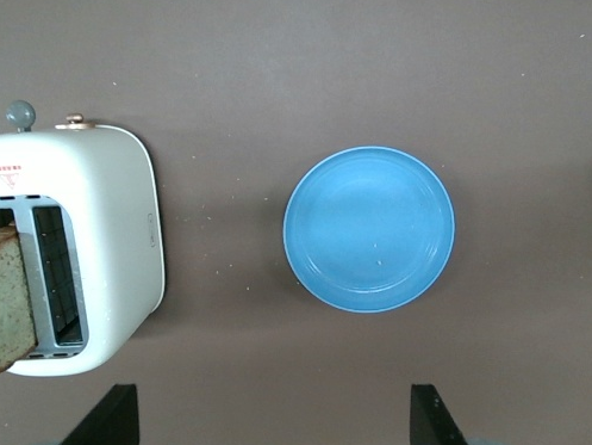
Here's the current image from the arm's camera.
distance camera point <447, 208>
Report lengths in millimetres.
I'd estimate 527 mm.
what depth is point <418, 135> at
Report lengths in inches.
It's roughly 21.0 in from the lens.
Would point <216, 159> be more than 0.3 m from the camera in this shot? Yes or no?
yes
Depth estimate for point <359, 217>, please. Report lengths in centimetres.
The camera is 54.6 cm from point <359, 217>.
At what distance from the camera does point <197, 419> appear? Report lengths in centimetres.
Maybe 62.1 cm.
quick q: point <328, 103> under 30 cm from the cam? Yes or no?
no
